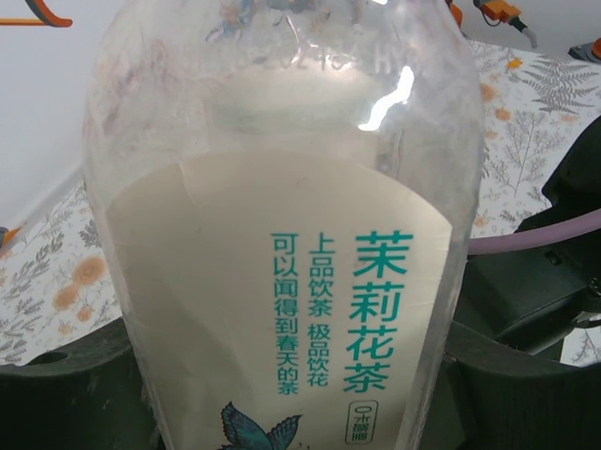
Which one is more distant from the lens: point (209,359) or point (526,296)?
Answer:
point (526,296)
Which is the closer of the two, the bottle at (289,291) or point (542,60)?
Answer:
bottle at (289,291)
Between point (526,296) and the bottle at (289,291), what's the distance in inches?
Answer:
6.8
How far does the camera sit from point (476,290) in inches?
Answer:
8.2
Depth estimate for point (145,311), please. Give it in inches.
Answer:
2.8
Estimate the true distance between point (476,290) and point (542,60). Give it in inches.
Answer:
23.6
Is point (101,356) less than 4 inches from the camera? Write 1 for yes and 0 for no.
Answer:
1
